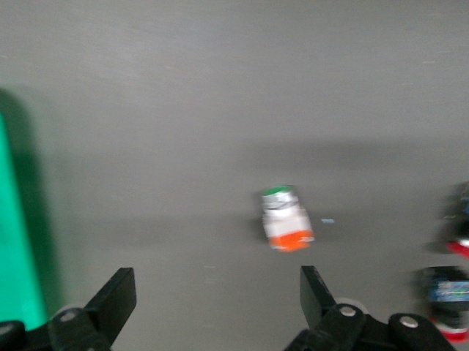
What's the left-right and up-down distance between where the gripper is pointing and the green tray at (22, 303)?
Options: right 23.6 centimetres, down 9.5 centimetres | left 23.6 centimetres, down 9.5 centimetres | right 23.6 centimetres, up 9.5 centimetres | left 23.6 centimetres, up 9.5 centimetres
left 23.6 centimetres, down 9.5 centimetres
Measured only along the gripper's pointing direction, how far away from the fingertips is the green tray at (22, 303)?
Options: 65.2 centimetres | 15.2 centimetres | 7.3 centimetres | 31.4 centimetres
15.2 centimetres
